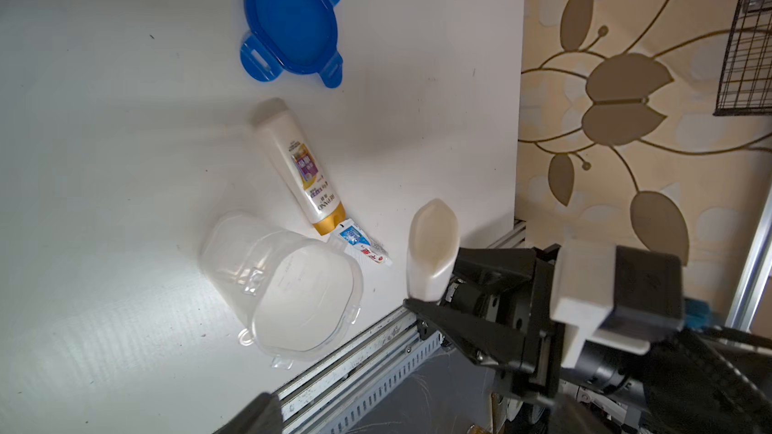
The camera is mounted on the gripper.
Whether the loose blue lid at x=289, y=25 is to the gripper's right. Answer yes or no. No.
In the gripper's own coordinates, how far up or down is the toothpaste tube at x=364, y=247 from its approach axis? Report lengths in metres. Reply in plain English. In the gripper frame, the vertical correction needed to align with the toothpaste tube at x=364, y=247 is 0.103 metres down.
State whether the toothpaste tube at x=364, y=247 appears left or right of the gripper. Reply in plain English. Compared with the jaws, the toothpaste tube at x=364, y=247 is off to the left.
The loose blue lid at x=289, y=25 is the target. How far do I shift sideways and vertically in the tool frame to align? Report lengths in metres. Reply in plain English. The sideways and vertical offset from the gripper's axis to the loose blue lid at x=289, y=25 is 0.115 metres left and 0.124 metres up.
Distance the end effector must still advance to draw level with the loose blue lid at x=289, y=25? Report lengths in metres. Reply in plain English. Moving straight along its axis, the tool tip reaches the level of the loose blue lid at x=289, y=25 after 0.268 metres.
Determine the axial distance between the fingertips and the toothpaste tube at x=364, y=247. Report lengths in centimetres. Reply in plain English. The fingertips would draw level with the toothpaste tube at x=364, y=247 after a forward move of 28.6 centimetres.
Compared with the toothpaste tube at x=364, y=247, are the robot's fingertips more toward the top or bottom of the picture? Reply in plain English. The robot's fingertips are closer to the bottom edge than the toothpaste tube at x=364, y=247.
